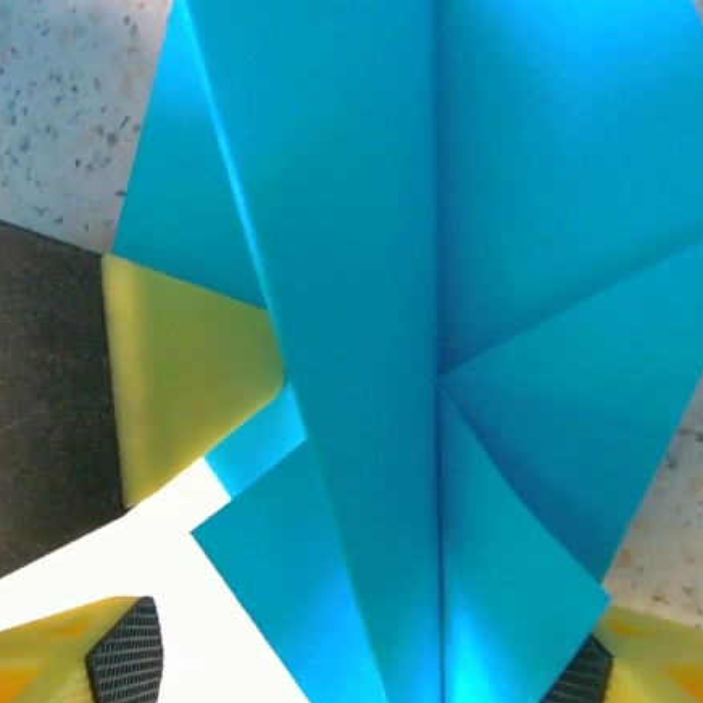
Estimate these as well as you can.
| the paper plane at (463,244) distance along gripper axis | 2 centimetres |
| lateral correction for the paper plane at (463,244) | right |
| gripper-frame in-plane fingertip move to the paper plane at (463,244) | right: 2 centimetres, then up: 5 centimetres |
